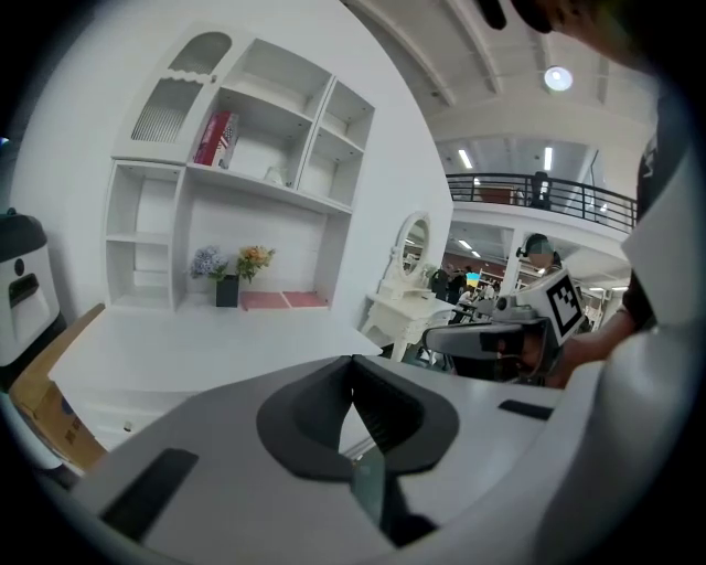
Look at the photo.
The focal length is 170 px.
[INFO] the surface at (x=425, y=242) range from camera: 67.4 in
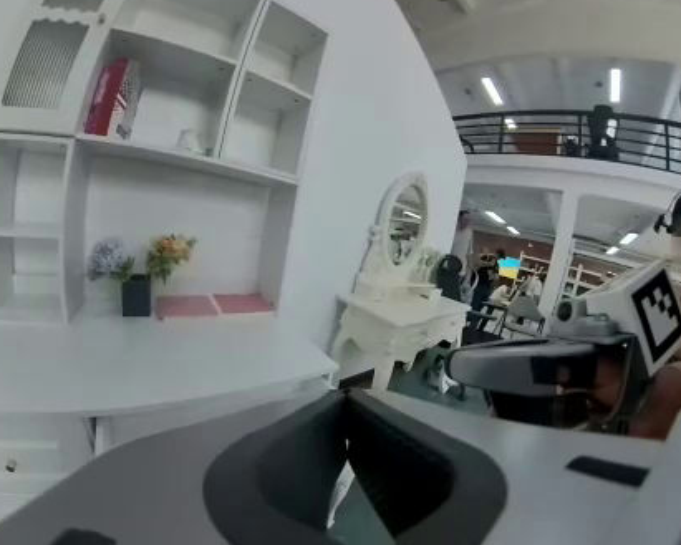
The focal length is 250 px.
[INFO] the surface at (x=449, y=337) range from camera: 65.0 in
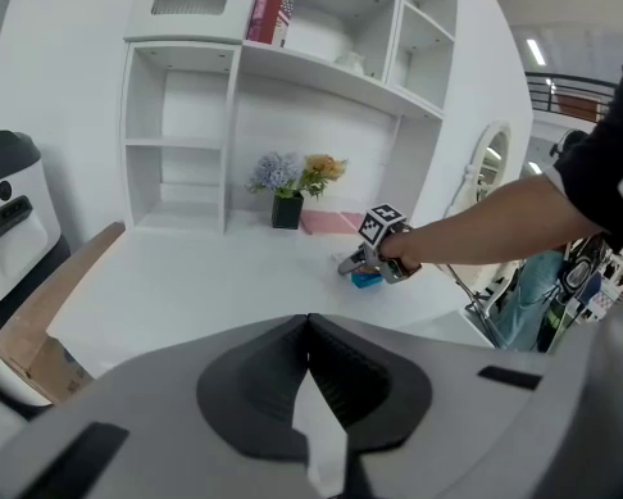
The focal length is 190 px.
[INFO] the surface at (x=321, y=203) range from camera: 33.1 in
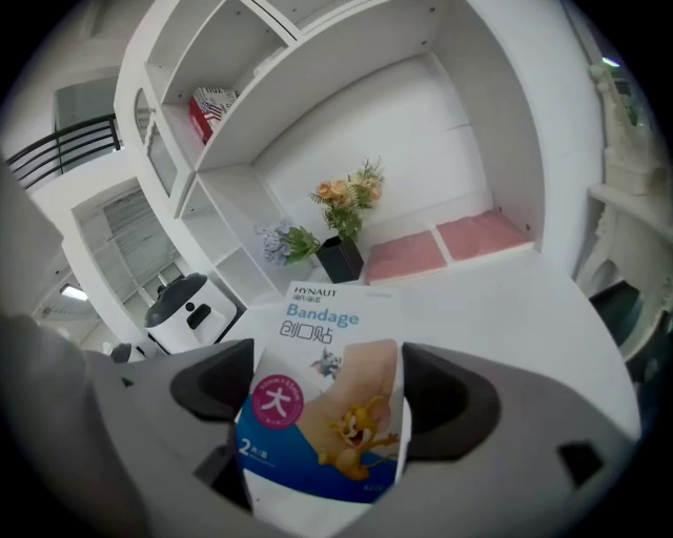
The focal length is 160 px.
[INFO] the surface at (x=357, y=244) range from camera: 22.6 in
